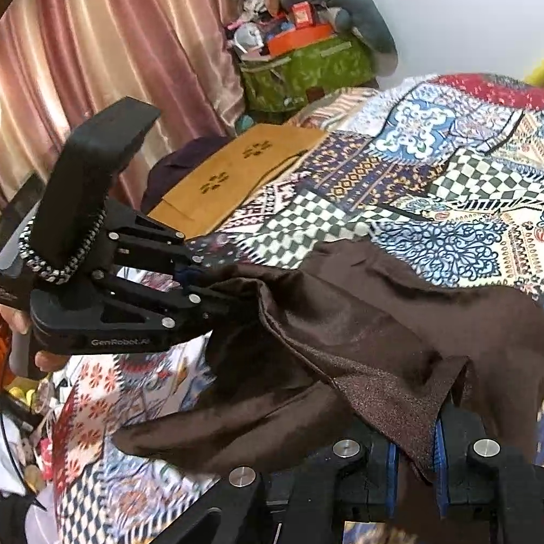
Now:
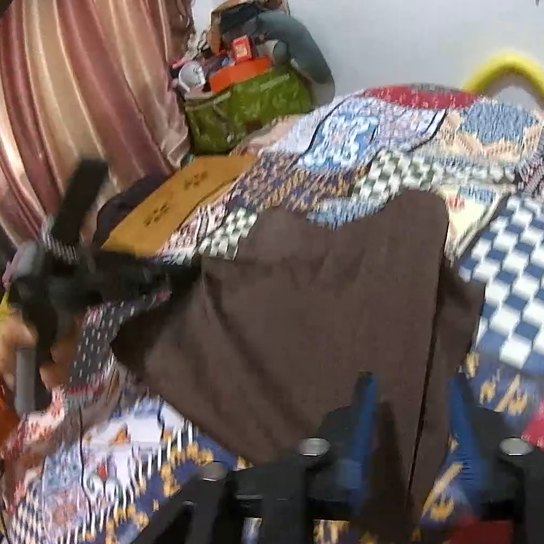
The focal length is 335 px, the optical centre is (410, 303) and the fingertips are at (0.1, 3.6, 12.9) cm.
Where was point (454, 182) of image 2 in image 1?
[535, 201]
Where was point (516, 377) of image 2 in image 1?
out of view
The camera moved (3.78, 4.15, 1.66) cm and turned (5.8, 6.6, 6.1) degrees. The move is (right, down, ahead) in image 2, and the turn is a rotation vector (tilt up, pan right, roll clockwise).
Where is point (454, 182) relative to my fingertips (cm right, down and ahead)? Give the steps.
Same point in image 1: (535, 201)
Lens distortion: large, but it mostly cancels out here
With the camera's turn undone = (535, 201) rotated by (-5.8, -6.6, -6.1) degrees = (481, 230)
Disparity in y = 230 - 182 = 48 px
Pixels from centre = 230 - 303 = -73 px
Depth = (focal length * move down - pixels from centre * move ahead) / disparity = (335 * 4.15 - (-73) * 1.66) / 48 = (1390.25 - (-121.18)) / 48 = 1511.43 / 48 = 31.5 cm
Right of the camera ≈ 4.4 cm
Down from the camera ≈ -11.9 cm
From the fingertips = (right, down, depth) - fingertips = (4.4, -11.9, 31.5) - (0.1, 3.6, 12.9) = (4.3, -15.5, 18.6) cm
Between the fingers? no
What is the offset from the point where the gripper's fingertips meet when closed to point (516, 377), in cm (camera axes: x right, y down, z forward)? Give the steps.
Same point in image 1: out of view, so can't triangulate
Depth ≈ 17.4 cm
Right of the camera ≈ 5.8 cm
Down from the camera ≈ 4.1 cm
From the fingertips = (right, down, depth) - fingertips = (5.8, 4.1, 17.4) - (0.1, 3.6, 12.9) = (5.7, 0.5, 4.5) cm
Between the fingers? no
